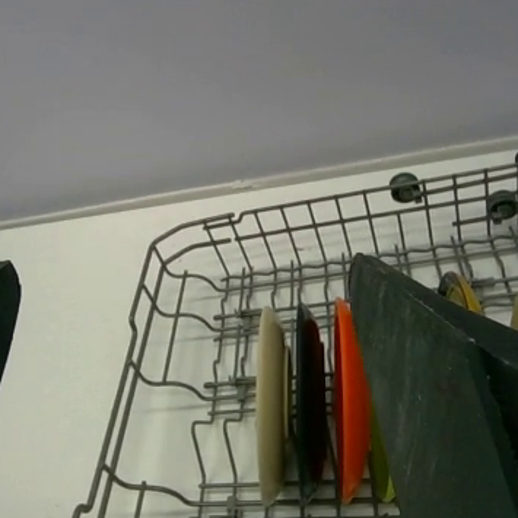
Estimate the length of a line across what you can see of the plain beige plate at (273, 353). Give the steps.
Real span ~ 13.5 cm
Opposite edges: (272, 310), (272, 502)
Apparent span = 502 - 310 = 192 px
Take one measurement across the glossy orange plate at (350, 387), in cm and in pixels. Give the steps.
Real span ~ 12.7 cm
Opposite edges: (346, 302), (355, 493)
Apparent span = sqrt((355 - 346)**2 + (493 - 302)**2) = 191 px
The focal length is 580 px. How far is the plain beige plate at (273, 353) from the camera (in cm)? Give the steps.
Distance = focal length * real span / apparent span = 580 * 13.5 / 192 = 40.8 cm
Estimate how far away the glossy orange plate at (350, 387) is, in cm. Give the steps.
Distance = focal length * real span / apparent span = 580 * 12.7 / 191 = 38.6 cm
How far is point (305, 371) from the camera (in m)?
0.396
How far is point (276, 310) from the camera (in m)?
0.617
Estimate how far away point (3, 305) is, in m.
0.139
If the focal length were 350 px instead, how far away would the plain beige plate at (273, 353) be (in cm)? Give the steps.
Distance = focal length * real span / apparent span = 350 * 13.5 / 192 = 24.6 cm
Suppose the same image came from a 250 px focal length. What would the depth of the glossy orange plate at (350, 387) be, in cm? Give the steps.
Distance = focal length * real span / apparent span = 250 * 12.7 / 191 = 16.6 cm
